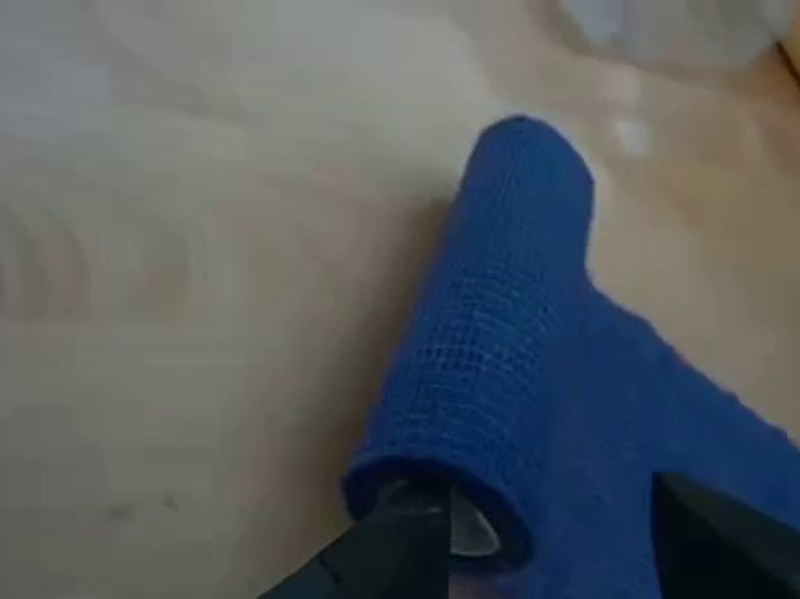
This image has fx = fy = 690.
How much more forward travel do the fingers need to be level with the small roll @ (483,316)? Roughly 29 millimeters.
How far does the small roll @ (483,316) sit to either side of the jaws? It comes to 11 millimeters to the left.
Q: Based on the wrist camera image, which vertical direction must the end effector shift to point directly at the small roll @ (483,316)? It's up.
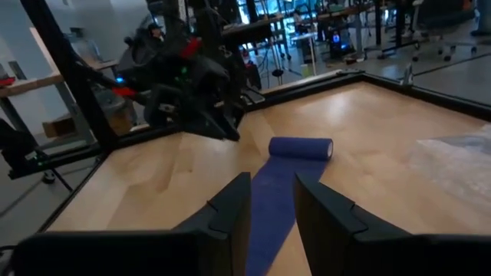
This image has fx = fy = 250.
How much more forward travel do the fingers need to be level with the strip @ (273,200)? Roughly 186 millimeters.
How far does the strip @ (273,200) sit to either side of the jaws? It comes to 23 millimeters to the right.
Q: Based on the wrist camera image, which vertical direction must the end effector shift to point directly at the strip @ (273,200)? It's down.
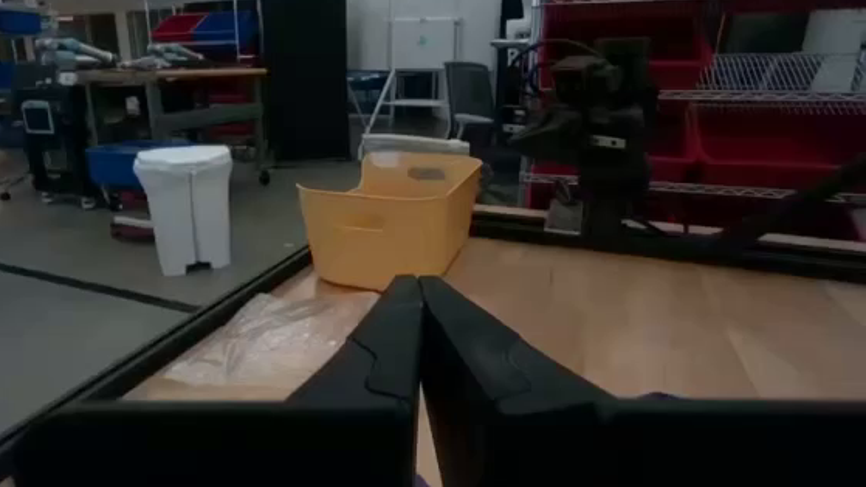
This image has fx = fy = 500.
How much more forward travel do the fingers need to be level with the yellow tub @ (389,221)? Roughly 407 millimeters.
